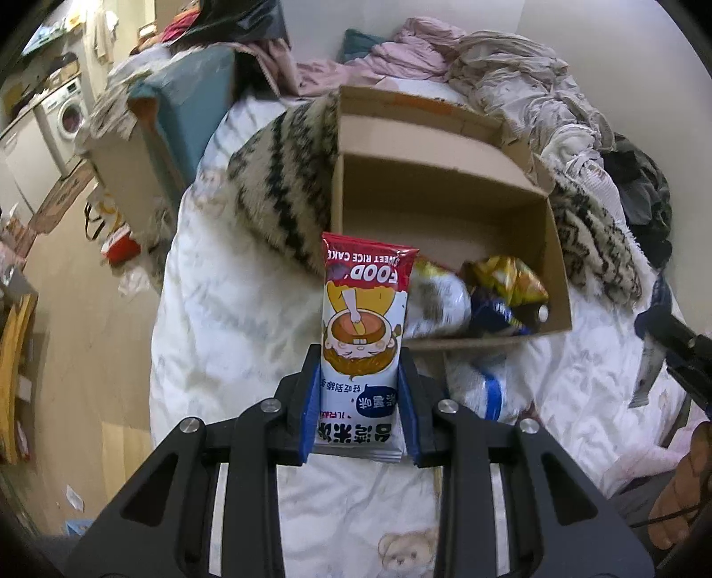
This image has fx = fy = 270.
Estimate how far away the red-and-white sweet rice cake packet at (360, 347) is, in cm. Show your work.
True span ~ 3.1 cm
Endpoints: (321, 345), (399, 350)
Apparent span = sqrt((399 - 321)**2 + (350 - 345)**2) = 78 px
Distance = focal length * true span / apparent span = 270 * 3.1 / 78 = 10.7 cm
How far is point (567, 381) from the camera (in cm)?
29.3
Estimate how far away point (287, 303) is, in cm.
31.6
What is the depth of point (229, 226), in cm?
37.2
